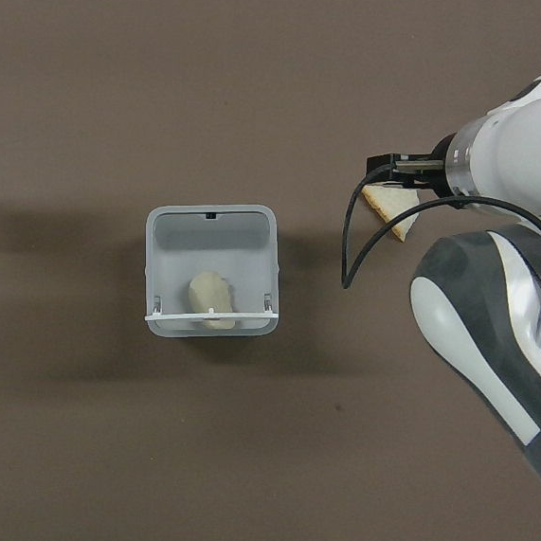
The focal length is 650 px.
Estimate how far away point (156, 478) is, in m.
0.820
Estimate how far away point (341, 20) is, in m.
0.890
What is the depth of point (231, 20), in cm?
88.9
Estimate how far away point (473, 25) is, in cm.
88.8
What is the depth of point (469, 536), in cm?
81.6
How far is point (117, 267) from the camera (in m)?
0.852
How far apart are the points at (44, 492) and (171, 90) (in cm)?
54.8
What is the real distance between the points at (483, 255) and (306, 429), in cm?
46.2
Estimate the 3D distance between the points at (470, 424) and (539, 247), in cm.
47.0
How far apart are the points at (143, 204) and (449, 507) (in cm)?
55.1
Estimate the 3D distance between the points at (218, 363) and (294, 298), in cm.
13.0
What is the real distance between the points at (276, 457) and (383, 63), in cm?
54.3
